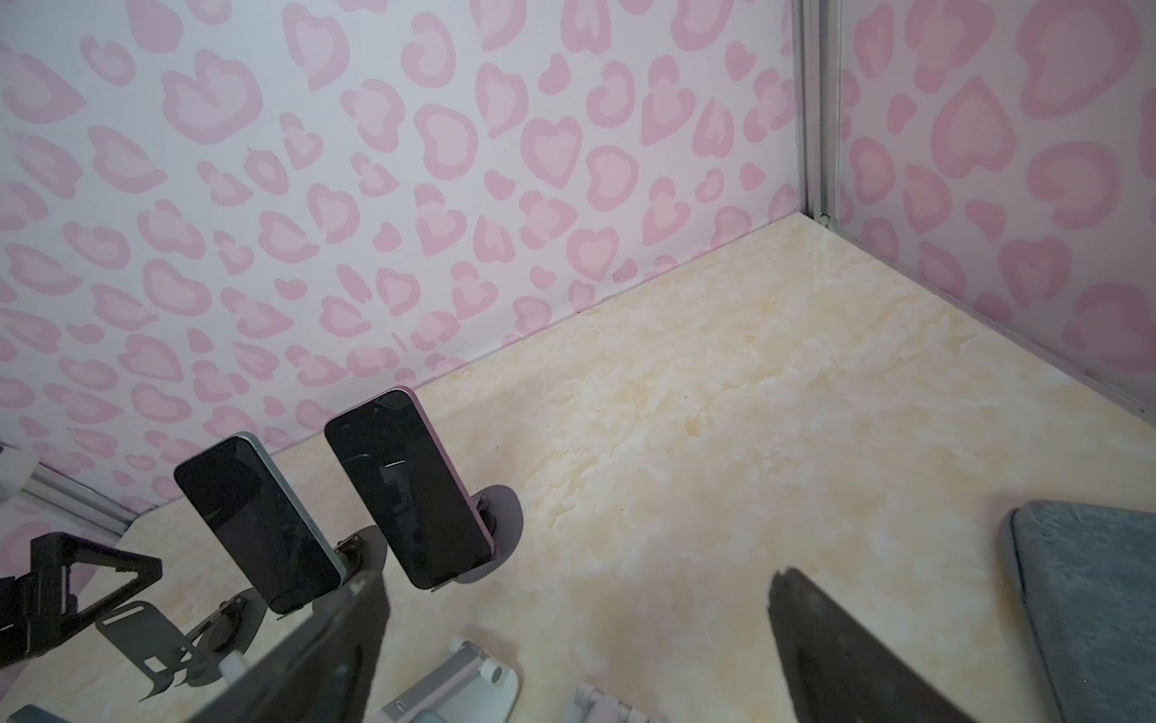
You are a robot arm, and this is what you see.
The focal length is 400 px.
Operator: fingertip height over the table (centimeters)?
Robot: 20.6 cm.
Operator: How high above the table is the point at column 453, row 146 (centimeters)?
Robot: 23.2 cm.
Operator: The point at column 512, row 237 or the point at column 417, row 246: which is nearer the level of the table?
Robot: The point at column 512, row 237.
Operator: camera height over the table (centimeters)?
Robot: 29.8 cm.
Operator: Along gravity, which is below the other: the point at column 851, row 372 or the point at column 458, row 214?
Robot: The point at column 851, row 372.
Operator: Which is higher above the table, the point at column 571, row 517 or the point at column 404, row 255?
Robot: The point at column 404, row 255.
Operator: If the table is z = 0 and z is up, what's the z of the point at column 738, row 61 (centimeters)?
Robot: 17.7 cm.
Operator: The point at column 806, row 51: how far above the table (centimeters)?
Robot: 16.0 cm.
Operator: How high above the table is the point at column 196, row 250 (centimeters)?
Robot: 26.3 cm.
